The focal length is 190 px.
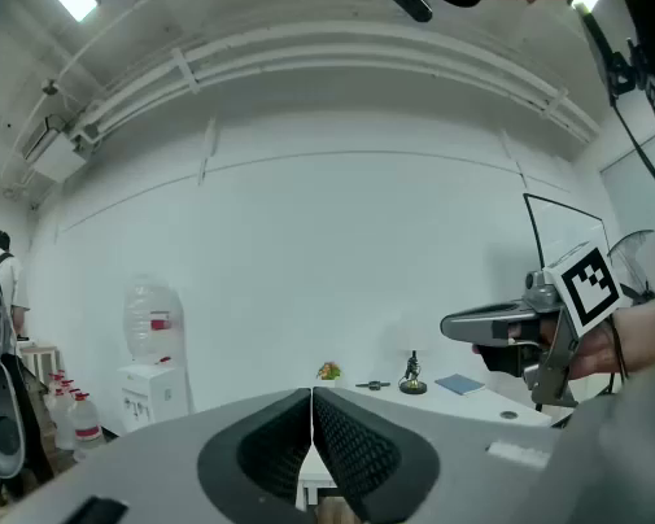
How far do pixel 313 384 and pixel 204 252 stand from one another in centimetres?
105.4

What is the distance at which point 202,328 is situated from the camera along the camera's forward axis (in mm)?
1012

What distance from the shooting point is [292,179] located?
1.256 meters

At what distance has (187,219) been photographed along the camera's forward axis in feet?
3.986

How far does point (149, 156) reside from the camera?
4.737 feet

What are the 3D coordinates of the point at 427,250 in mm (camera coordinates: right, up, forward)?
(585, 73, 1098)

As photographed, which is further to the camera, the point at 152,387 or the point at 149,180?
the point at 149,180

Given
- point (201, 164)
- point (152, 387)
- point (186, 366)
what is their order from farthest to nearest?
point (201, 164), point (186, 366), point (152, 387)

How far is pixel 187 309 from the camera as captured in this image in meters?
1.046

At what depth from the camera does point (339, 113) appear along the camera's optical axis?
1.438 meters

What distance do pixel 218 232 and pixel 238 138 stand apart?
868mm

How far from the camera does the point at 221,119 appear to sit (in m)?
1.500

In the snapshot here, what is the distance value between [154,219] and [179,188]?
12.55 inches

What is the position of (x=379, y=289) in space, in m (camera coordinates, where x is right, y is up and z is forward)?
(0.283, -0.148, 1.043)

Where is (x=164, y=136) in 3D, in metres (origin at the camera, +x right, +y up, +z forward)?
(-1.644, 1.364, 1.498)

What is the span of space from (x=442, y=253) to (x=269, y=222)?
41.80 inches

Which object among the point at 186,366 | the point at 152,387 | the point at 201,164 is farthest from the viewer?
the point at 201,164

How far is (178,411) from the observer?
773 millimetres

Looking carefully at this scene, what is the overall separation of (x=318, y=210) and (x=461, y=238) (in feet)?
2.960

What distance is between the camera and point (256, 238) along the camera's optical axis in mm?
1150

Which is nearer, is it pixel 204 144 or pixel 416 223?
pixel 416 223

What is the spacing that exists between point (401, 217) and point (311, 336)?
34.31 inches

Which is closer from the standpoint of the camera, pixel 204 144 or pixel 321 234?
pixel 321 234
